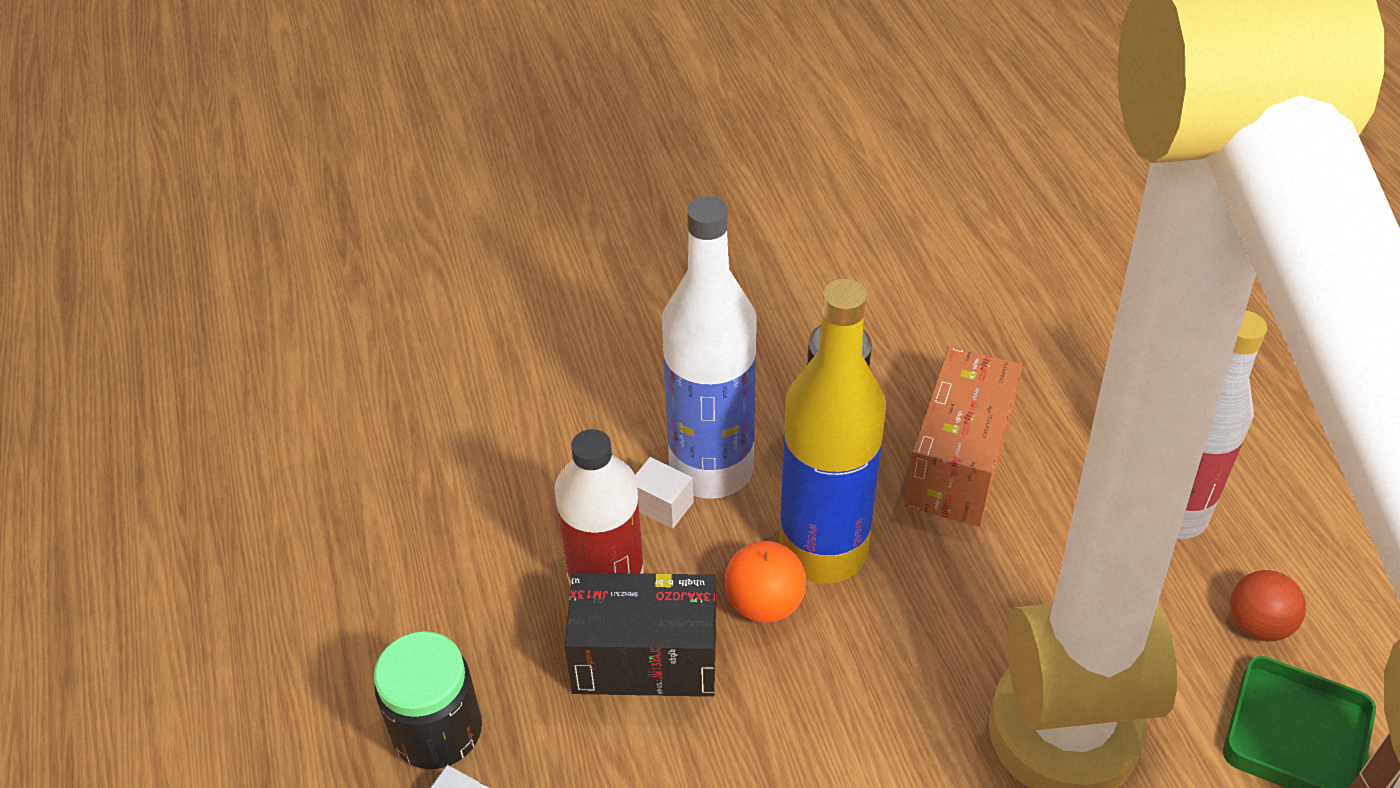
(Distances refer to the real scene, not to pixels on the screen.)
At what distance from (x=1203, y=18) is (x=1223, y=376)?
231mm

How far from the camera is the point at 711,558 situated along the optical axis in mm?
1206

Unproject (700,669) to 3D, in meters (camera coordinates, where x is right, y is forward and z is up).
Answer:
(0.000, 1.087, -0.211)

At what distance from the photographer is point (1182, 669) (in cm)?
112.8

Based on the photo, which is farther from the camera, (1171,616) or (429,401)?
(429,401)

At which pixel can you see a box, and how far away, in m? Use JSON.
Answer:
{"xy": [642, 634], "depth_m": 1.072}

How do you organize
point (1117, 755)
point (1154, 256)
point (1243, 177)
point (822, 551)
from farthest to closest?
point (822, 551) > point (1117, 755) > point (1154, 256) > point (1243, 177)

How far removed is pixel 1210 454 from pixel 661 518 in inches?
17.88

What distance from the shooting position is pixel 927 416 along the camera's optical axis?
1.21 meters

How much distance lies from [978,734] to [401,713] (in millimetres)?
437

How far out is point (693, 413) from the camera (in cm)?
116.7

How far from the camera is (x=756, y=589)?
1.12 m

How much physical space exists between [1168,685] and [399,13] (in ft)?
4.09

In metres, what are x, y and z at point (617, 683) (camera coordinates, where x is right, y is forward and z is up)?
(-0.064, 1.106, -0.226)

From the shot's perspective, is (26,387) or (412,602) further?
(26,387)

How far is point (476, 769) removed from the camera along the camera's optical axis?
1.08m

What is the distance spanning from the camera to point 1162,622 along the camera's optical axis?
0.98m

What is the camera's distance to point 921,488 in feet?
3.98
